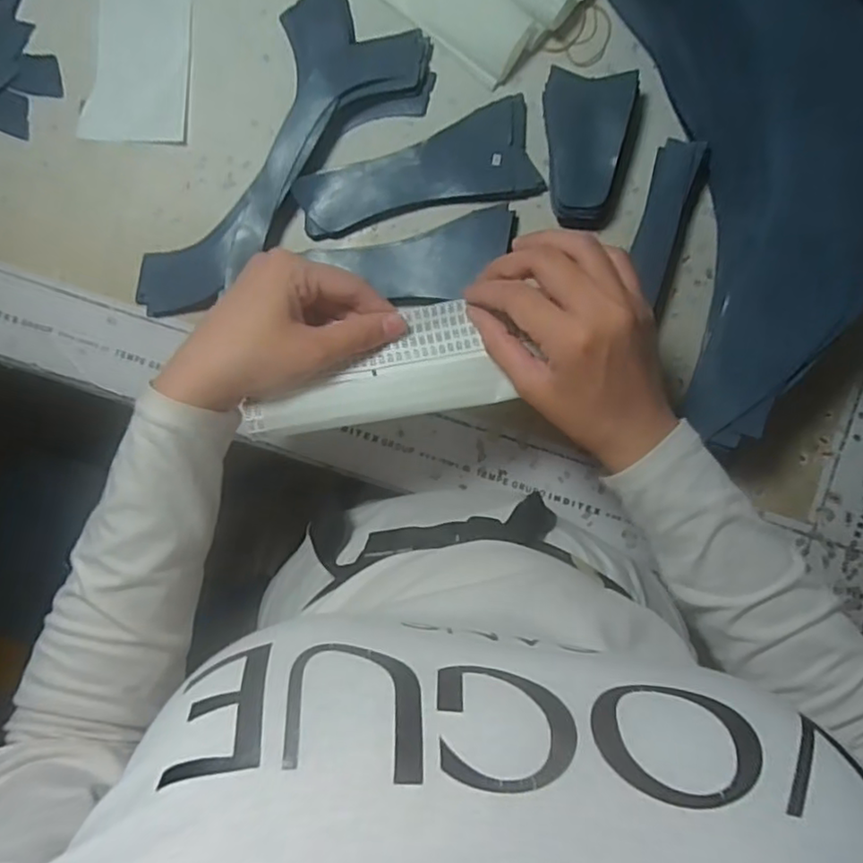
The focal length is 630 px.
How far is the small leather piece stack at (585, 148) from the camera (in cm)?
43.4
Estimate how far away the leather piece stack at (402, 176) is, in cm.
44.4
